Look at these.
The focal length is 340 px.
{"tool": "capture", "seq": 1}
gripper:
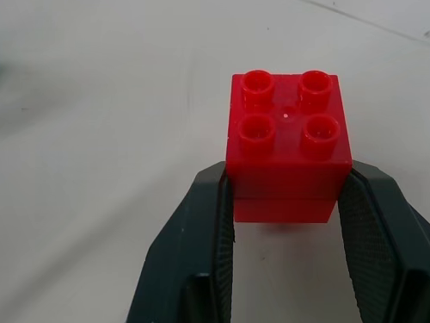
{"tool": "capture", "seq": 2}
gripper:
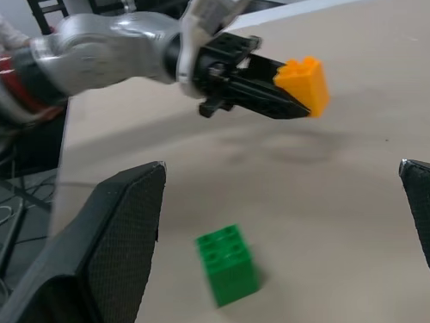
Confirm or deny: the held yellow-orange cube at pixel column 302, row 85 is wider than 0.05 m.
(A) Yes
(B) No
(B) No
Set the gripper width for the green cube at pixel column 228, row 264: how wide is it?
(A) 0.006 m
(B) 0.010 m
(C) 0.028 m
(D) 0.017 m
(C) 0.028 m
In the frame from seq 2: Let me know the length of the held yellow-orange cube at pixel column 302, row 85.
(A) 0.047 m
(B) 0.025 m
(A) 0.047 m
